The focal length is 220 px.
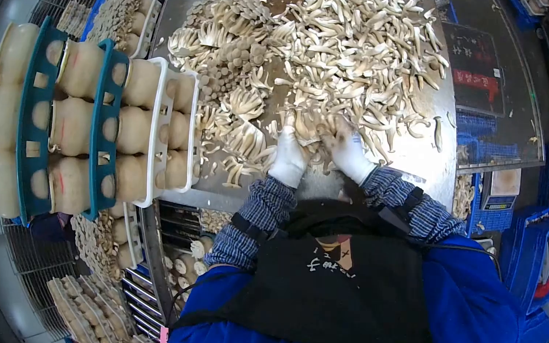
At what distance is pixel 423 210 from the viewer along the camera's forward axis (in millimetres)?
337

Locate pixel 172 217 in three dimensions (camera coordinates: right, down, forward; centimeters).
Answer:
(-81.3, 36.9, 161.7)

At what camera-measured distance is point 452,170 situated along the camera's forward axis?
1.731 feet

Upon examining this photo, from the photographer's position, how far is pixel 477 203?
2.701 feet

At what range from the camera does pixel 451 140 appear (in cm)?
52.1

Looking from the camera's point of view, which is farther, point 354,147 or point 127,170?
point 127,170

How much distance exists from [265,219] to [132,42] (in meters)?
1.113

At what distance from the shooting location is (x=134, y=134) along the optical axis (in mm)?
495

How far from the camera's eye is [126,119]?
18.10 inches

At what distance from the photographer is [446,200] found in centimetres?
54.1

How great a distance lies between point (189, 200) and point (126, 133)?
1.361ft

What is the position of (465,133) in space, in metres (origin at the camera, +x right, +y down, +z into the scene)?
(0.899, -0.163, 0.758)

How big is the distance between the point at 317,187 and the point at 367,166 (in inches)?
10.59

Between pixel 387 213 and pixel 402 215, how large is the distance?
3.2cm

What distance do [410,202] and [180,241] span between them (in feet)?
5.943

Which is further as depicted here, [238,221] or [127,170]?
[127,170]

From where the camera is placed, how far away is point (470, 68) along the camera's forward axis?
1.781ft

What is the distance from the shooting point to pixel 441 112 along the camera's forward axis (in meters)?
0.528

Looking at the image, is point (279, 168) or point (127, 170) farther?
point (127, 170)

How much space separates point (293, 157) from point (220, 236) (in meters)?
0.215

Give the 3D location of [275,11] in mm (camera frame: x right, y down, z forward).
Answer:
(-6, -595, 682)
